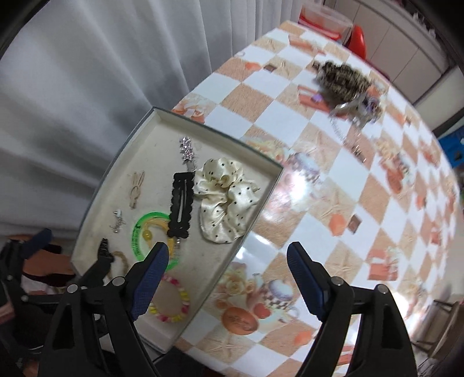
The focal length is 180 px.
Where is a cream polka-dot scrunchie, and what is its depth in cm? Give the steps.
Pixel: (229, 195)
Opposite edges: (220, 158), (235, 238)
Size in the image = √((235 - 220)² + (238 - 158)²) = 81 px
True size ≈ 9.5 cm
Depth = focal length × true size / size in the image = 180 × 9.5 / 81 = 21.1 cm
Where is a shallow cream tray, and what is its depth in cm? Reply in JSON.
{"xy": [150, 149], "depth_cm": 24.9}
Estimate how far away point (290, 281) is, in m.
0.207
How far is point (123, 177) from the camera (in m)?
0.245
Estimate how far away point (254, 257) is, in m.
0.216
